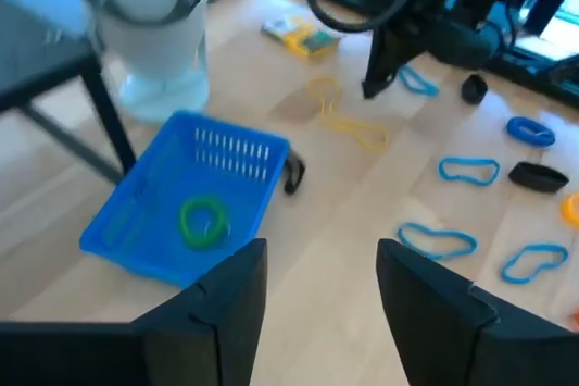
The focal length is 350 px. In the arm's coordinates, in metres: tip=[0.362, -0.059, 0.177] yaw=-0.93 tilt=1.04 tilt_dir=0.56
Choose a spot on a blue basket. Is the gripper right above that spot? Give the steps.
Blue basket: pixel (214, 158)
Going straight down, the gripper lands at: (269, 383)
Error right in the picture ≈ -0.065 m
Error up in the picture ≈ 0.196 m
Picture right, in the arm's axes = (cos(yaw), sin(yaw)) = (cos(-0.93), sin(-0.93)) = (0.598, -0.802)
Picture up, in the arm's axes = (-sin(yaw), cos(yaw)) = (0.802, 0.598)
Move = error right × picture right + error up × picture up = -0.065 × (0.598, -0.802) + 0.196 × (0.802, 0.598) = (0.118, 0.169) m
New position = tip + move = (0.362, -0.059) + (0.118, 0.169) = (0.480, 0.110) m
Length of the move = √(0.118² + 0.169²) = 0.206 m
Lined up (within 0.02 m)? 0.206 ≥ 0.02, so no
